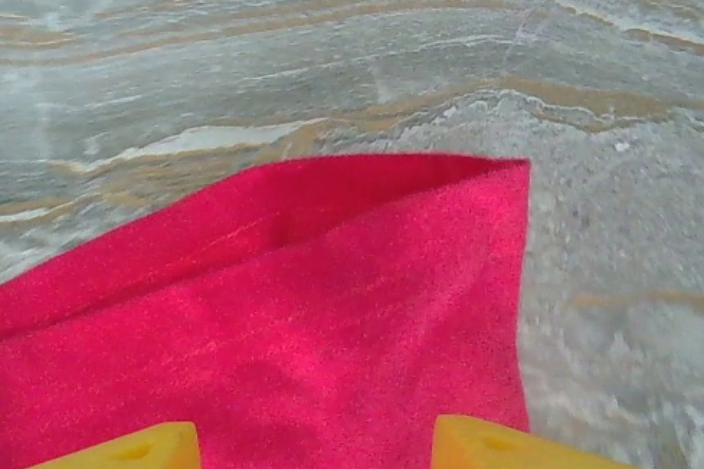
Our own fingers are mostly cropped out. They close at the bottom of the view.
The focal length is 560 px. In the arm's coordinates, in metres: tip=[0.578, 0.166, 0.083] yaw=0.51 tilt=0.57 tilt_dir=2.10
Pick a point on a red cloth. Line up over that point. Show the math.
Red cloth: at (316, 305)
Where the gripper would land: (318, 396)
Error right in the picture ≈ 0.001 m
Error up in the picture ≈ 0.024 m
Picture right, in the arm's axes = (cos(yaw), sin(yaw)) = (cos(0.51), sin(0.51)) = (0.873, 0.488)
Picture up, in the arm's axes = (-sin(yaw), cos(yaw)) = (-0.488, 0.873)
Move = error right × picture right + error up × picture up = 0.001 × (0.873, 0.488) + 0.024 × (-0.488, 0.873) = (-0.011, 0.021) m
Goal = tip + move = (0.578, 0.166) + (-0.011, 0.021) = (0.567, 0.187) m
Distance to move = √((-0.011)² + 0.021²) = 0.024 m
Lined up before moving (within 0.02 m)? 0.024 ≥ 0.02, so no
